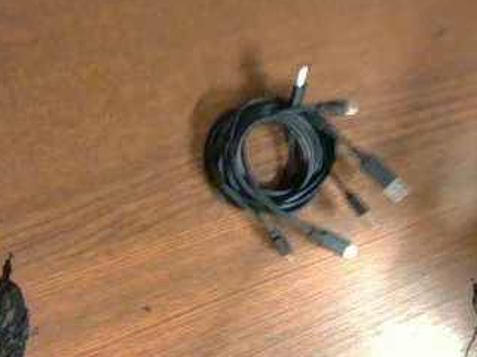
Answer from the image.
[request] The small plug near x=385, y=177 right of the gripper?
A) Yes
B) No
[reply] A)
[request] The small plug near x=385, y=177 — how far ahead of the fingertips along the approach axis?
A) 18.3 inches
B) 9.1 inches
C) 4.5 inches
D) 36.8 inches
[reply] B)
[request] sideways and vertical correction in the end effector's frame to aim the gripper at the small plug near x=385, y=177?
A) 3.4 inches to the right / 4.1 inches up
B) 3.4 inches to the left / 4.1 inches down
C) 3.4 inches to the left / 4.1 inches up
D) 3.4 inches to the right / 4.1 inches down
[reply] D)
